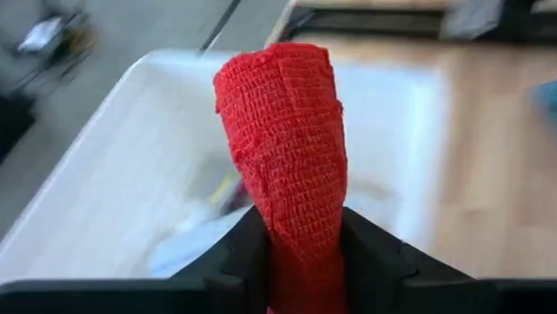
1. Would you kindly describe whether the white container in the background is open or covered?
The white container is open at the top.
2. What is the distance between the spot at pixel (8, 41) and the spot at pixel (167, 233), measured point to point, in cm? Reply in plain English.
337.7 cm or so.
3. please estimate depth for the spot at pixel (90, 244)
(Unit: cm) Reply in plain English.
It's about 31.3 cm away.
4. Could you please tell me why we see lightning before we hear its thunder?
Light travels much faster than sound, so the flash reaches us first.
5. How far do you reckon the roll seen at (286, 132) is from the spot at pixel (120, 54), in cm? Reply in plain English.
I get 280.1 cm.
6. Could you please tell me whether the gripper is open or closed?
Closed around something.
7. Need the closer of the spot at pixel (8, 41) and the spot at pixel (11, 261) to the camera. Reply in plain English.
The spot at pixel (11, 261) is nearer the lens.
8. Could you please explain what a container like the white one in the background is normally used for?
It is normally used for storing or carrying things.
